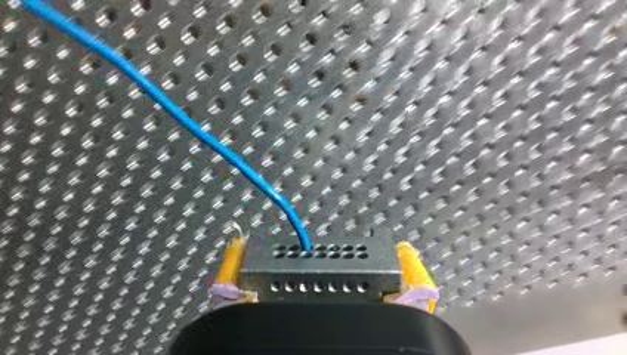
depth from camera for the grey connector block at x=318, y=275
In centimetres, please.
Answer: About 11.2 centimetres from the camera.
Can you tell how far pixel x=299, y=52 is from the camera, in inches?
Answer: Roughly 9.7 inches.
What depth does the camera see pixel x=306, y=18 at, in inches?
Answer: Somewhere near 9.4 inches.
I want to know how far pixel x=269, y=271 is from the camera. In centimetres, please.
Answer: I'd estimate 11.2 centimetres.
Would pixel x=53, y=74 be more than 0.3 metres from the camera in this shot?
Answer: no
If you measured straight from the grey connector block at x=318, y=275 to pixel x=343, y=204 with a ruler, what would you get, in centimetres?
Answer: About 18.2 centimetres.
